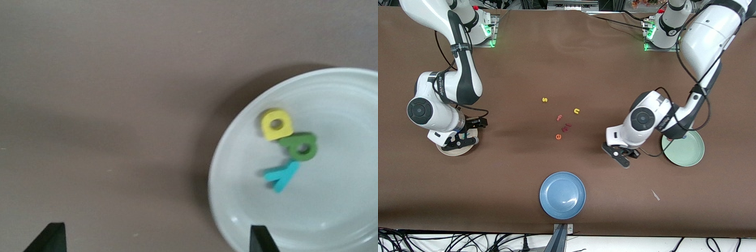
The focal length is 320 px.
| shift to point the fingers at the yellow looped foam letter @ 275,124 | 0.09 m to the right, 0.04 m up |
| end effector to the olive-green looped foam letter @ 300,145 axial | 0.11 m |
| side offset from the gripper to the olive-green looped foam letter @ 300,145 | 0.12 m to the right |
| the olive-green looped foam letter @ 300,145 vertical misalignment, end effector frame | 0.02 m up |
